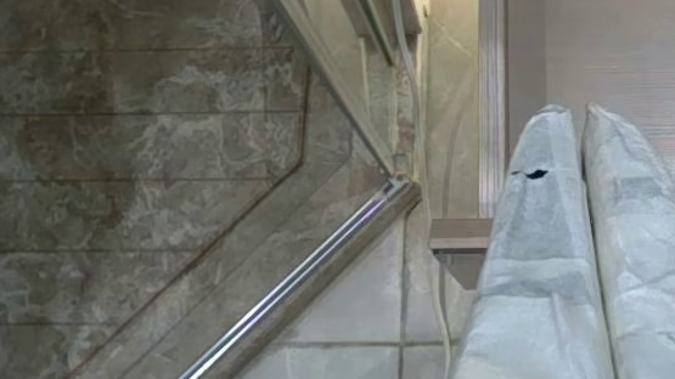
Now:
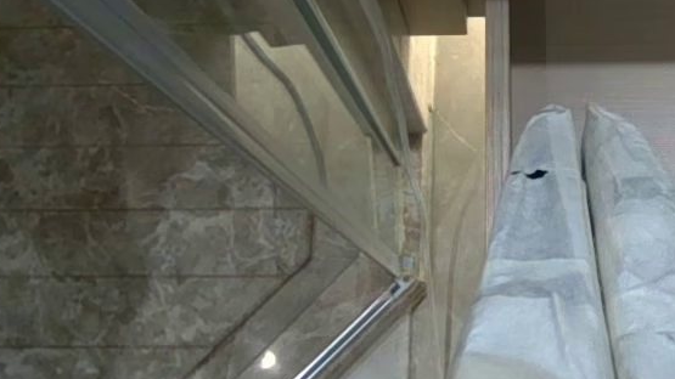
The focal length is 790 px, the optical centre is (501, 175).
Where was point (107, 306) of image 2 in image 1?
[93, 210]
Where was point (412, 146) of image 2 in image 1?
[408, 46]
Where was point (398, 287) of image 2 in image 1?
[391, 186]
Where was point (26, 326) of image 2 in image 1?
[9, 230]
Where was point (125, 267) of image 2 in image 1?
[111, 171]
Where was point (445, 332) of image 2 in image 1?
[441, 238]
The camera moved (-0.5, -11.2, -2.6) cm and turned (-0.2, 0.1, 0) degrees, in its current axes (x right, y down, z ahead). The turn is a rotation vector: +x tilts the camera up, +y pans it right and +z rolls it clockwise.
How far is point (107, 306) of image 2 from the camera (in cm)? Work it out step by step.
Match in image 1: (93, 210)
Lens distortion: small
Corrected for the turn = (93, 210) rotated by (0.2, -0.1, 0) degrees = (91, 207)
Parallax in y = 207 - 306 = -99 px
Pixels from centre = 207 - 175 = 32 px
Depth = (focal length * move down - pixels from centre * move ahead) / parallax = (790 * (-11.2) - 32 * (-2.6)) / (-99) = (-8848 - (-83.2)) / (-99) = -8764.8 / (-99) = 88.5 cm
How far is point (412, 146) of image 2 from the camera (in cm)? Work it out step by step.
Match in image 1: (408, 46)
Lens distortion: small
Corrected for the turn = (408, 46) rotated by (0.2, -0.1, 0) degrees = (407, 43)
Parallax in y = 43 - 146 = -103 px
Pixels from centre = 43 - 175 = -132 px
Depth = (focal length * move down - pixels from centre * move ahead) / parallax = (790 * (-11.2) - (-132) * (-2.6)) / (-103) = (-8848 - 343.2) / (-103) = -9191.2 / (-103) = 89.2 cm
